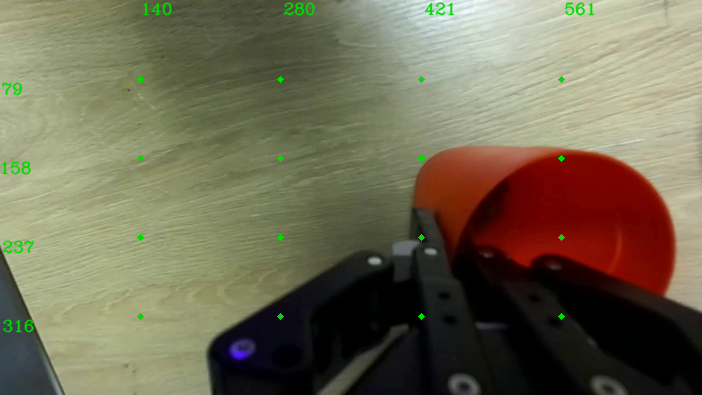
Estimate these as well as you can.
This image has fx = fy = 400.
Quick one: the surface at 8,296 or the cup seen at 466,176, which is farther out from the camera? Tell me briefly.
The surface at 8,296, I'd say.
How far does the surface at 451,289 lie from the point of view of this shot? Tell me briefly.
About 4.1 inches.
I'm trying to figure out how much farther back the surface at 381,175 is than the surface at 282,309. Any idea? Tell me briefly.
Around 7.5 inches, I think.
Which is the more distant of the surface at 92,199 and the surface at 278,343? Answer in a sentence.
The farther one is the surface at 92,199.
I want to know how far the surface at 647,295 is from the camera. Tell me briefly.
Estimated at 4.2 inches.
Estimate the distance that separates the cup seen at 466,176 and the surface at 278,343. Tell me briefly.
Around 4.1 inches.
